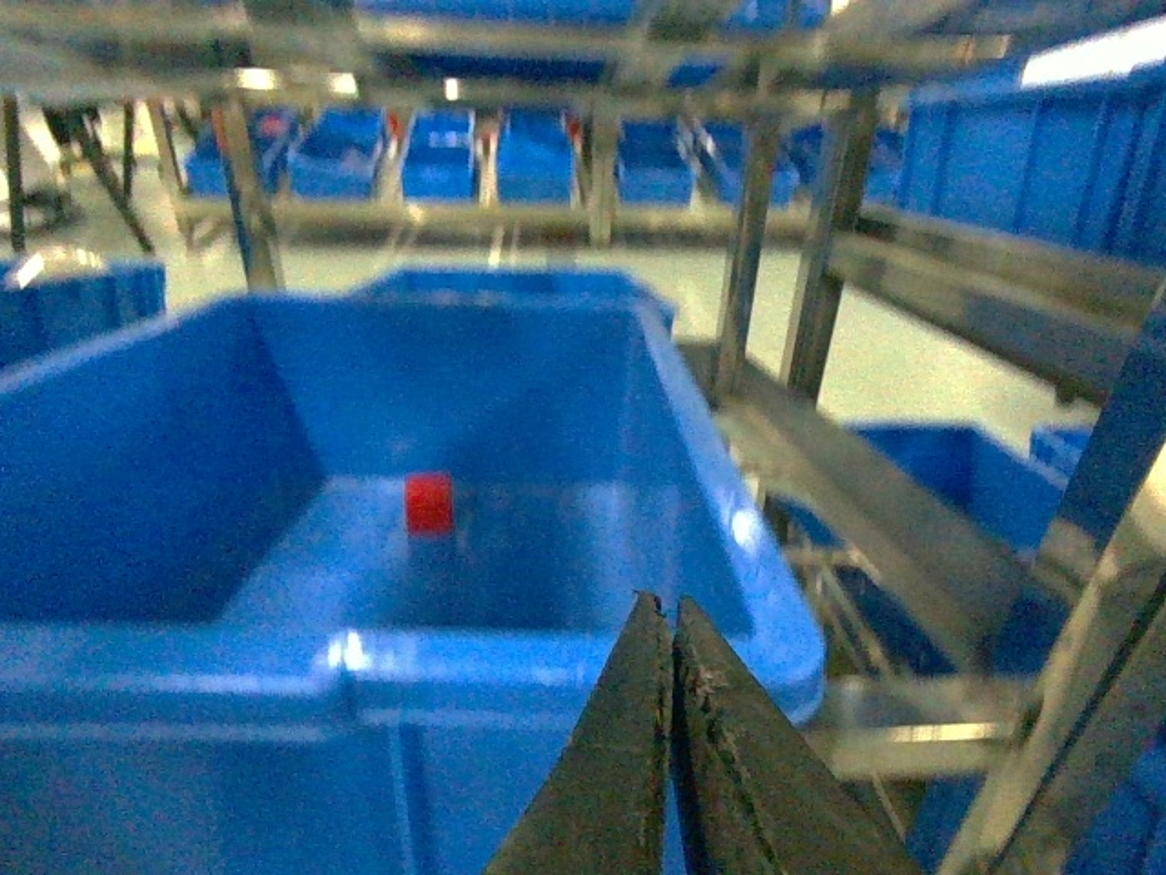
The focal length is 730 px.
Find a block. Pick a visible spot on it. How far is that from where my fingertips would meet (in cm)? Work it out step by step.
Where the fingertips would meet: at (661, 618), depth ≈ 10.1 cm
Block: at (429, 502), depth ≈ 56.2 cm
Ahead = object depth - fingertip depth = 56.2 - 10.1 = 46.1 cm
Right of the fingertips ≈ -13.8 cm
Down from the fingertips ≈ 1.5 cm
Straight-line distance = √(ahead² + right² + down²) = √(46.1² + (-13.8)² + 1.5²) = 48.1 cm
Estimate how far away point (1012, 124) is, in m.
0.791
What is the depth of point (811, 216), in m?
0.931
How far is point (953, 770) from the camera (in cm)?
41.6
